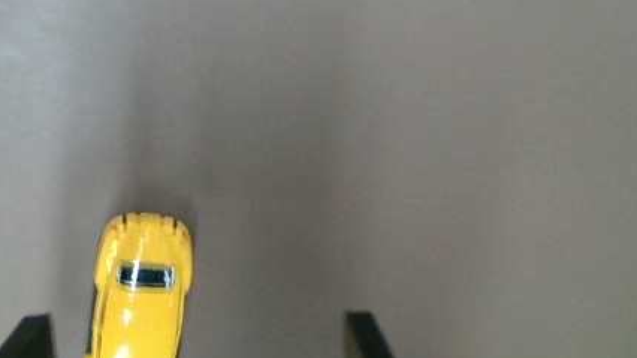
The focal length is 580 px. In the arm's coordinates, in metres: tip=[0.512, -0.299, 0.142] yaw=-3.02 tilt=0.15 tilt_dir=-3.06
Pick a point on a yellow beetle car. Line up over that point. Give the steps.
Yellow beetle car: at (144, 261)
Where the gripper would land: (179, 217)
Offset right in the picture ≈ -0.017 m
Offset up in the picture ≈ -0.012 m
Picture right, in the arm's axes = (cos(yaw), sin(yaw)) = (cos(-3.02), sin(-3.02)) = (-0.993, -0.121)
Picture up, in the arm's axes = (-sin(yaw), cos(yaw)) = (0.121, -0.993)
Move = offset right · picture right + offset up · picture up = -0.017 · (-0.993, -0.121) + (-0.012) · (0.121, -0.993) = (0.015, 0.014) m
Target = tip + move = (0.512, -0.299) + (0.015, 0.014) = (0.527, -0.285) m
Length of the move = √(0.015² + 0.014²) = 0.021 m
Lined up before moving (within 0.02 m)? 0.021 ≥ 0.02, so no
